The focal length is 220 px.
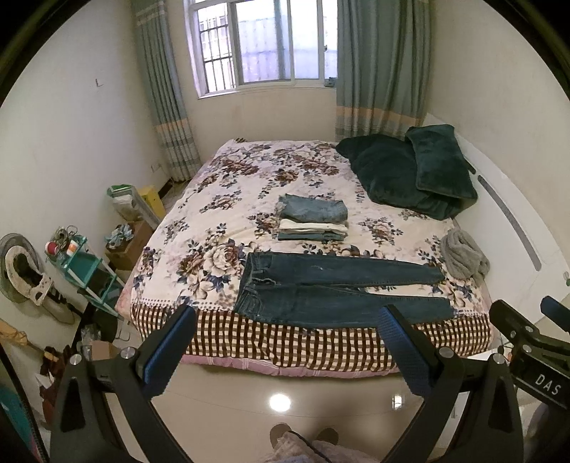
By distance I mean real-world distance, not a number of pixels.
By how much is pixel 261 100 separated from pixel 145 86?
48.71 inches

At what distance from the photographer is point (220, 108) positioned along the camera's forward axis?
177.9cm

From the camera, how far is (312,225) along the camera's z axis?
3.093 feet

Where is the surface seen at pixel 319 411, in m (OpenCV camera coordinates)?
(0.155, 0.842, 0.830)

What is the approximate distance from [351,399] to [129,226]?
1918 mm

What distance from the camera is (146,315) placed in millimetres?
748

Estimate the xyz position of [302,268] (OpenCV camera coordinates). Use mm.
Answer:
(60, 110, 877)

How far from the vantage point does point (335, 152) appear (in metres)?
1.579

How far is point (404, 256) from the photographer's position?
90.0 cm

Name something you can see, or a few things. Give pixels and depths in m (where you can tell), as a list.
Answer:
- tiled floor (285, 388): 0.921 m
- white headboard (509, 221)
- floral bedspread (221, 199): 1.231 m
- grey knitted garment (463, 255): 0.760 m

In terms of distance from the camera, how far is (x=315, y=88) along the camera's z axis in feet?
5.141

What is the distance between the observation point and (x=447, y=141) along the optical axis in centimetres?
100.2

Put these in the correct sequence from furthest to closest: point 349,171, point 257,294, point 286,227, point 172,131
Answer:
point 172,131 > point 349,171 > point 286,227 > point 257,294

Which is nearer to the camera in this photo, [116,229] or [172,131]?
[116,229]

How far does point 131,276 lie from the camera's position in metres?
0.925

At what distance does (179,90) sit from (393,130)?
2095mm

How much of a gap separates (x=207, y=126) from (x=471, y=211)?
7.805 ft

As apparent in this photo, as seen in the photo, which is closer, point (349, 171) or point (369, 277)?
point (369, 277)
